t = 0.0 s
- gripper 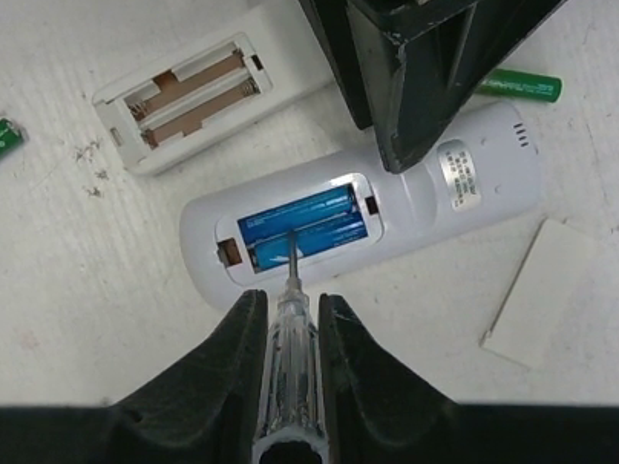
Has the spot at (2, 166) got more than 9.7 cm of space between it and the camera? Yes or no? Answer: Yes.
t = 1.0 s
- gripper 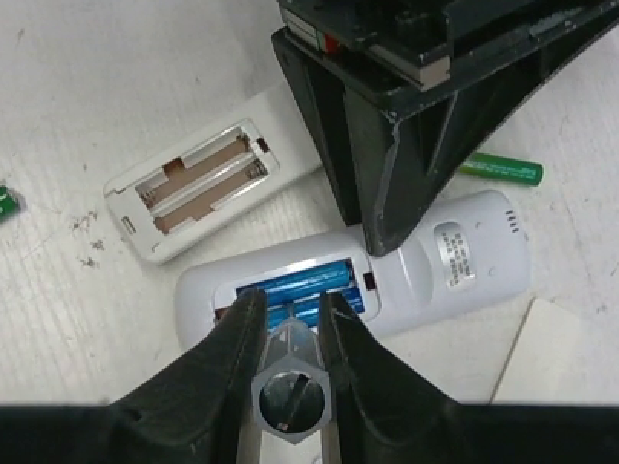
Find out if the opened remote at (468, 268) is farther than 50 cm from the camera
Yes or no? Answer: No.
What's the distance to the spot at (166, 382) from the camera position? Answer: 8.9 cm.
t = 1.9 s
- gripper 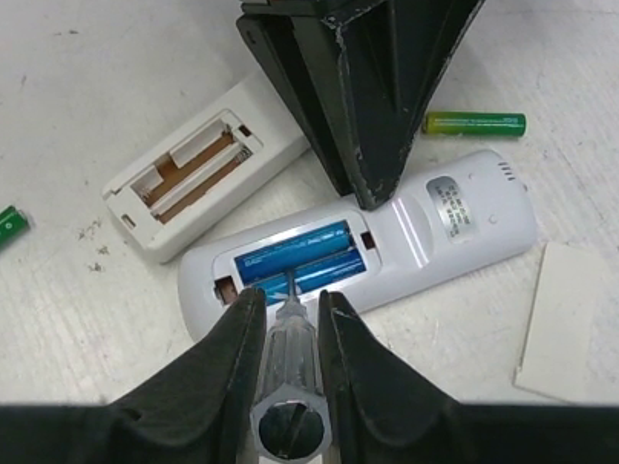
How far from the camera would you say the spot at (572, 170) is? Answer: 26.1 cm.
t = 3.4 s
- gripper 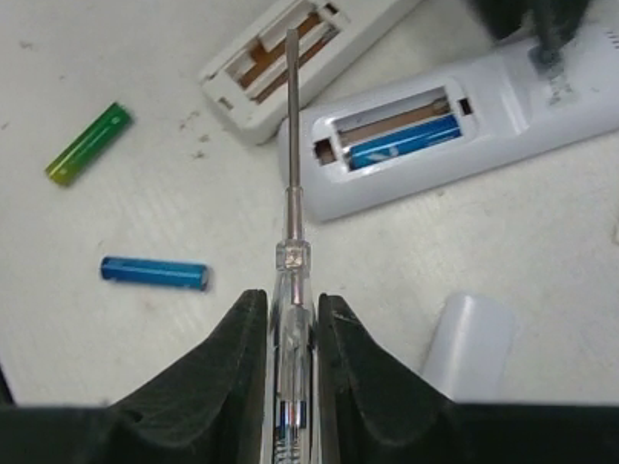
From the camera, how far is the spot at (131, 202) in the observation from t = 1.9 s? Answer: 23.2 cm.
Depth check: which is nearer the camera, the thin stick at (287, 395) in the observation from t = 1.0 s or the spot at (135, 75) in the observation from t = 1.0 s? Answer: The thin stick at (287, 395) in the observation from t = 1.0 s.
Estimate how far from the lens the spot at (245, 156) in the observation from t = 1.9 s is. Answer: 24.5 cm.
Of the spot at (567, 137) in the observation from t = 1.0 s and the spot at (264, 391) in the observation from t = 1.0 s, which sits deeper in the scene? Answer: The spot at (567, 137) in the observation from t = 1.0 s.
